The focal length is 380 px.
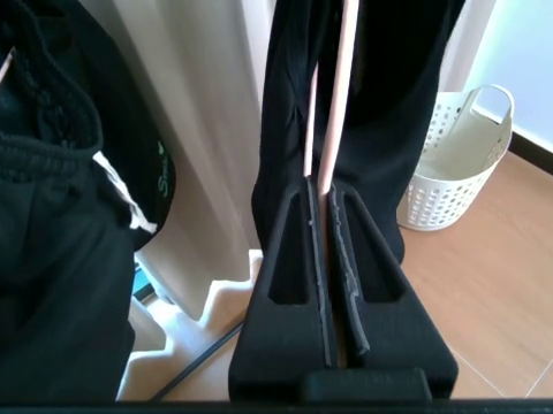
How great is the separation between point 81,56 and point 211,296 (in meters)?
0.912

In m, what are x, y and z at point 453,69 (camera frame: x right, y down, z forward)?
(0.633, -0.493, 1.313)

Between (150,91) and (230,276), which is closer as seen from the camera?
(150,91)

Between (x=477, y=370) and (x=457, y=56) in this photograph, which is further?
(x=457, y=56)

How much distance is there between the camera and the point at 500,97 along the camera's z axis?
3.674ft

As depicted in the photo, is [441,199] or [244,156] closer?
[244,156]

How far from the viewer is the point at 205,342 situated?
1156 millimetres

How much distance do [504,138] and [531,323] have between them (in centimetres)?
55.4

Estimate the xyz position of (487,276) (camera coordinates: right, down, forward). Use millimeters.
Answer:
(677, 223, 1169)

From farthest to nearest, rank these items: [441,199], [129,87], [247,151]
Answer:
[441,199] → [247,151] → [129,87]

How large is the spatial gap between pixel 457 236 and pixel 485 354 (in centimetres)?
39.5

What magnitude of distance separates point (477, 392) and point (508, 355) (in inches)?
5.83

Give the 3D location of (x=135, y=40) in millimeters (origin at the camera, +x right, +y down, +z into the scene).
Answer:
(-196, -232, 530)

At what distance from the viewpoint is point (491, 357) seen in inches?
40.54

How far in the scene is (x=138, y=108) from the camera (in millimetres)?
584

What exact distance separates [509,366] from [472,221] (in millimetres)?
488

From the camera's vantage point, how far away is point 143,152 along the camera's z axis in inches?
23.07

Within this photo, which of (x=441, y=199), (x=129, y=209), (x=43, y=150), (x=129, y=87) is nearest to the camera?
(x=43, y=150)

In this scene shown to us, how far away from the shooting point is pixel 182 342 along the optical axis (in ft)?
3.820

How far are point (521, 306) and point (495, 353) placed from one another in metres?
0.180

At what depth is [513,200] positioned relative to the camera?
4.332ft

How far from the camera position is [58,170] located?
297 millimetres

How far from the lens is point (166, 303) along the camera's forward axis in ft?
4.058
